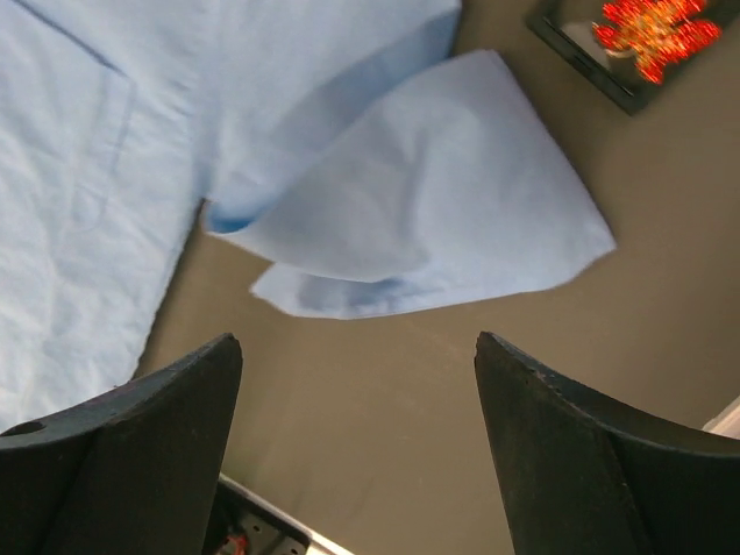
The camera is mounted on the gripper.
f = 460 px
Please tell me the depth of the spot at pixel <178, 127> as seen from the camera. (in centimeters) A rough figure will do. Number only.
29

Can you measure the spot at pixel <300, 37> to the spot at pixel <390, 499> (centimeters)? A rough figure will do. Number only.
33

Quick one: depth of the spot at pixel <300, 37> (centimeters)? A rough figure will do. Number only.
25

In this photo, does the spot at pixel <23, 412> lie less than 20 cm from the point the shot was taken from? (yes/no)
No

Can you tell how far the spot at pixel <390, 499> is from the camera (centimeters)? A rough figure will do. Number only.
36

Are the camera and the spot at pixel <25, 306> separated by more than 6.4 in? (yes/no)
Yes

